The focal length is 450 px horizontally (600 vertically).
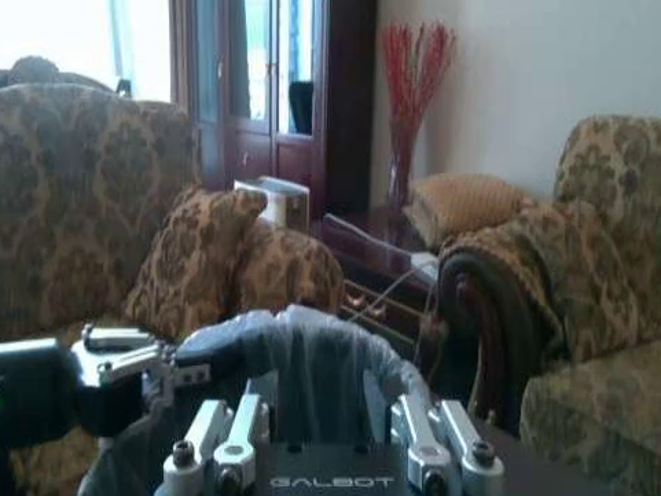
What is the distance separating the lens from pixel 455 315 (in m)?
1.454

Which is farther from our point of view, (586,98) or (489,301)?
(586,98)

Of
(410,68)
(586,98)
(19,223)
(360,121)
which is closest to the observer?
(19,223)

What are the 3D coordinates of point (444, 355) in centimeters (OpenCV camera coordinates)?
(38.2, 27.0, 154.7)

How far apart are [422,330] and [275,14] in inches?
69.52

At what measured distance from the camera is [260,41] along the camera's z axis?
2.790 m

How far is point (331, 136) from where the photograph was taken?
2.504 meters

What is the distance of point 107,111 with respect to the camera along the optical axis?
1.439 m

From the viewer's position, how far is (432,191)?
1957mm

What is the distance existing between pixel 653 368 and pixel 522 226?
17.48 inches

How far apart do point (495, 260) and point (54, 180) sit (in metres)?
1.346

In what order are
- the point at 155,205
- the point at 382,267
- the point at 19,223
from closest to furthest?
the point at 19,223 < the point at 155,205 < the point at 382,267

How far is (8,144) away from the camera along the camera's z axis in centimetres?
122.5

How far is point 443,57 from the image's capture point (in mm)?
2312

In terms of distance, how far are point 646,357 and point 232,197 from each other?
1.252m

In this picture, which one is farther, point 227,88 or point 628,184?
point 227,88

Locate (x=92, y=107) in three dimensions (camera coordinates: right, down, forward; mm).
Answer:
(-781, -346, 1406)

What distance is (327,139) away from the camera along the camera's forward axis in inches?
97.76

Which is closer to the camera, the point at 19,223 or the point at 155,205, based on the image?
the point at 19,223

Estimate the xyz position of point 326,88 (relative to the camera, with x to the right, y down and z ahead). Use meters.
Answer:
(-0.026, -0.648, 2.419)

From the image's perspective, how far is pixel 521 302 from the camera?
4.339 feet

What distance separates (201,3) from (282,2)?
977 millimetres

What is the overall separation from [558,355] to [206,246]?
104.1cm
